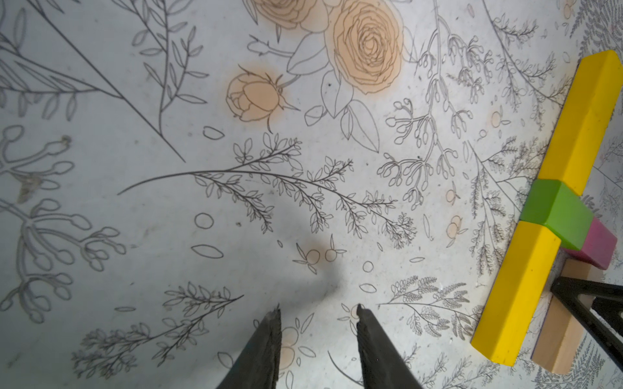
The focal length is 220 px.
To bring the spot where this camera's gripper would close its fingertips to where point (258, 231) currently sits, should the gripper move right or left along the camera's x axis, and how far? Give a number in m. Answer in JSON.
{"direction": "left", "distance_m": 0.023}

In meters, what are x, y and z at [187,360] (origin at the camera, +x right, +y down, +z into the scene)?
(-0.049, 0.061, 0.086)

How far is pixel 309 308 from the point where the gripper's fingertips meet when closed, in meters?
0.008

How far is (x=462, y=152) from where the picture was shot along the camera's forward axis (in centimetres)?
12.8

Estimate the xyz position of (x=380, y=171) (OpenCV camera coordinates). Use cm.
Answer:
(3.3, -1.1, 10.8)

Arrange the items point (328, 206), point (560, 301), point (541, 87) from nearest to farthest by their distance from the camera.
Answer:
point (328, 206) → point (541, 87) → point (560, 301)

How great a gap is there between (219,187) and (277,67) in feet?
0.16

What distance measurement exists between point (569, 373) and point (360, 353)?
30.7 centimetres

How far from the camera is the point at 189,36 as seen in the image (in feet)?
0.24

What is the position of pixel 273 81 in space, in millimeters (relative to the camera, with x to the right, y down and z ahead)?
(-15, -41, 85)

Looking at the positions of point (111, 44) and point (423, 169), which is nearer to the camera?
point (111, 44)

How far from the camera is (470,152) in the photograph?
0.13 meters

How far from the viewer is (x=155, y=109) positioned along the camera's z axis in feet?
0.24

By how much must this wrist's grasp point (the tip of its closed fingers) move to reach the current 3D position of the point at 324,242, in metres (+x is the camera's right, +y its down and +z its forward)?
(0.005, -0.030, 0.006)

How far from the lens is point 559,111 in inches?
6.22

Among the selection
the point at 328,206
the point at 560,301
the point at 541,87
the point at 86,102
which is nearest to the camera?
the point at 86,102

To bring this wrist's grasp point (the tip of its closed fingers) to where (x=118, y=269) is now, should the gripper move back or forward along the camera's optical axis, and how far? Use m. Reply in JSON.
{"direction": "back", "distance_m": 0.021}

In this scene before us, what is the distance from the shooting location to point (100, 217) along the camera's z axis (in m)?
0.07

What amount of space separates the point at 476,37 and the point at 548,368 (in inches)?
9.64

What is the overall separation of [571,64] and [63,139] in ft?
0.93

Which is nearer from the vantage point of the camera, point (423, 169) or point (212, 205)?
point (212, 205)

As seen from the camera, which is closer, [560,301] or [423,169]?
[423,169]

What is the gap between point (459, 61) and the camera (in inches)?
4.64

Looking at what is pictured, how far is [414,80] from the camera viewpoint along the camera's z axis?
0.11m

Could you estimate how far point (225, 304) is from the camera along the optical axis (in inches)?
3.49

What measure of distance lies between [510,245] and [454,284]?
0.06 metres

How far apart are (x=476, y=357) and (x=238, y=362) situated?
18.2cm
